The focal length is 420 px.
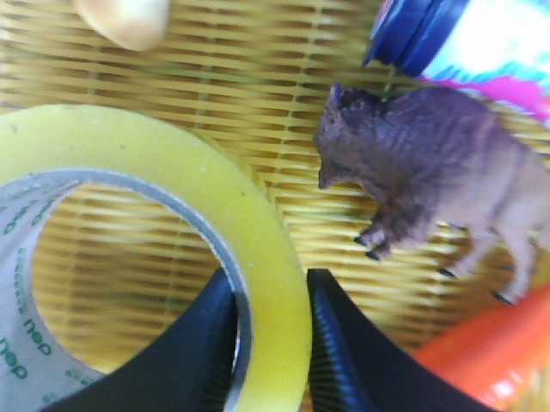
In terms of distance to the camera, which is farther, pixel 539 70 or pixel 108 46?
pixel 108 46

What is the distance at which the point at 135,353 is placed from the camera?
0.175 metres

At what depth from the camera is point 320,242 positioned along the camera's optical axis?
170mm

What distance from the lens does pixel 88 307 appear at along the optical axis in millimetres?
173

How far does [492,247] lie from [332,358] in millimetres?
112

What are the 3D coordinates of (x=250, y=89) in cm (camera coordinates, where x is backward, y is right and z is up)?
(-16.4, -0.8, 4.1)

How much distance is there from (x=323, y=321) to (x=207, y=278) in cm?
9.4

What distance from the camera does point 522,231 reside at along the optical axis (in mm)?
152

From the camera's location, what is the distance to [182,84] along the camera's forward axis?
0.163 m

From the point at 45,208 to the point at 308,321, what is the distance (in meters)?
0.083

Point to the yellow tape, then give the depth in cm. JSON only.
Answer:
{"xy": [163, 163], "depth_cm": 8.8}

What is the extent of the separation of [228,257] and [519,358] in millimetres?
119

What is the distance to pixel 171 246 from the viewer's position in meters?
0.171

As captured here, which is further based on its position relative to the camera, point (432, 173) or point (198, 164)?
point (432, 173)

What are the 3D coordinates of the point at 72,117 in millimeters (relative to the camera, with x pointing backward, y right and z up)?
(-86, -40, 16)

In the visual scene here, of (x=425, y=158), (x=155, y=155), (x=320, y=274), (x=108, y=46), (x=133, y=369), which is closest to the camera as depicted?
(x=133, y=369)

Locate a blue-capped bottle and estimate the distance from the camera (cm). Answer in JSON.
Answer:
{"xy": [465, 35], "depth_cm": 12.1}

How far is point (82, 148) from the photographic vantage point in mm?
86

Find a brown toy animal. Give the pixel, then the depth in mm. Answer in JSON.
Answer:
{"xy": [430, 163], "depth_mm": 139}

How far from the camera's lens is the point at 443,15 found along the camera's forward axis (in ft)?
0.390
